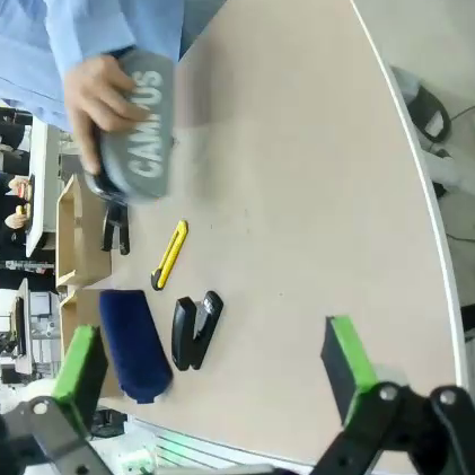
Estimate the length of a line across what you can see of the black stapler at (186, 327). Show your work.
True size: about 5.4 cm
Edges: (173, 322), (211, 336)
Apparent size = sqrt((211 - 173)^2 + (336 - 322)^2) = 40 px
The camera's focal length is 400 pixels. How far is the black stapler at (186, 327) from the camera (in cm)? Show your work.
Distance = focal length * true size / apparent size = 400 * 5.4 / 40 = 54.0 cm
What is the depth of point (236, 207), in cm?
49.6
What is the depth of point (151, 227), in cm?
71.4
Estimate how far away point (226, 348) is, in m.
0.493
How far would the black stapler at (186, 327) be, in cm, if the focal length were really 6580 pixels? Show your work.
Distance = focal length * true size / apparent size = 6580 * 5.4 / 40 = 888.3 cm
